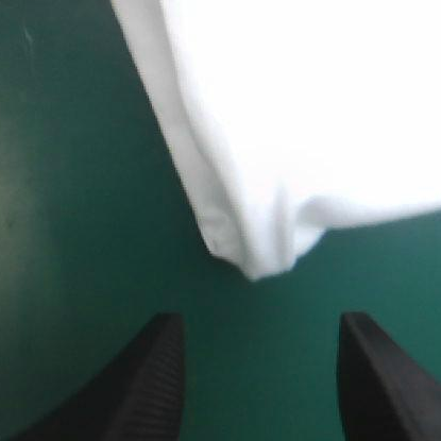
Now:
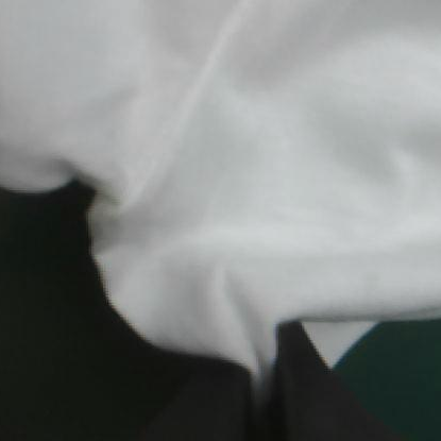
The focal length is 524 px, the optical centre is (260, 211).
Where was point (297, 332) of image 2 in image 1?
on the gripper
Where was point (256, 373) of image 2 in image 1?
on the gripper
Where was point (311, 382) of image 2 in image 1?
on the gripper
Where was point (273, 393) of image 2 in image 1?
on the gripper
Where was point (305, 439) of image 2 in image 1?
on the gripper
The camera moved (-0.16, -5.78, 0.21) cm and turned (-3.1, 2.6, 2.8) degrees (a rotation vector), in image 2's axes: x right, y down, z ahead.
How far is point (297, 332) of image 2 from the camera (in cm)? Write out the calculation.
In image 1: it moves with the camera, so can't triangulate
Depth ~ 10.4 cm
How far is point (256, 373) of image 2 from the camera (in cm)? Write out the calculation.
In image 1: it moves with the camera, so can't triangulate
Depth ~ 9.5 cm
